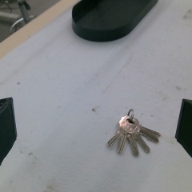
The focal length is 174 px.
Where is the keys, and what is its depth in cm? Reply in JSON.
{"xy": [133, 134], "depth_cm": 24.9}
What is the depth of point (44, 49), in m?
0.389
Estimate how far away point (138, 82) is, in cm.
30.8
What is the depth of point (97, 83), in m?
0.315
